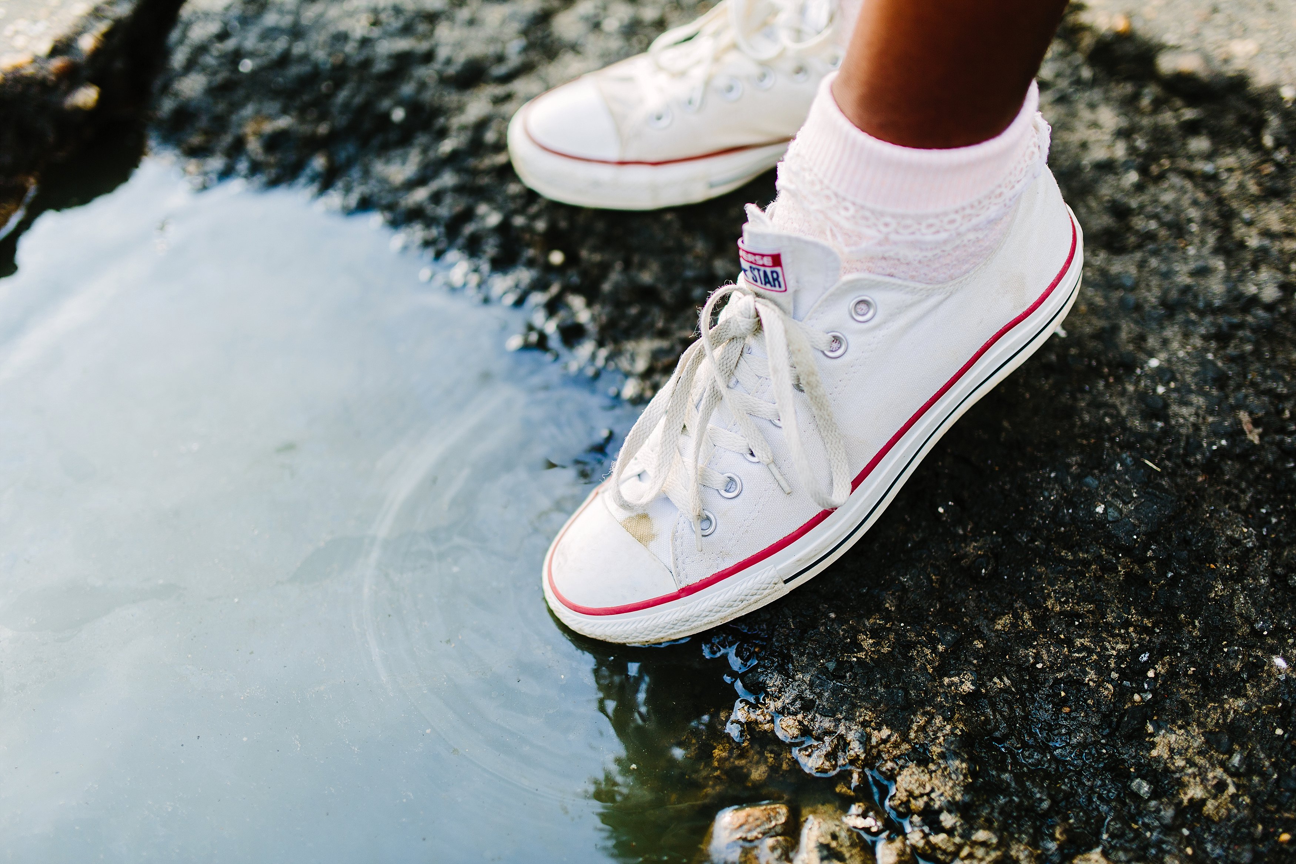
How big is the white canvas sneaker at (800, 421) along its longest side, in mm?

252 mm

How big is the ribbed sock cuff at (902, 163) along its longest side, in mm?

76 mm

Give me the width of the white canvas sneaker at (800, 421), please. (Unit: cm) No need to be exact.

11 cm

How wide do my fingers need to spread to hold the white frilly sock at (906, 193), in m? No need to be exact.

0.09 m

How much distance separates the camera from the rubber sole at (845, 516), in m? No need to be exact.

0.41 m

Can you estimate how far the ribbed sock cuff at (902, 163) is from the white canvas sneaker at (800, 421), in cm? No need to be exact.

10 cm

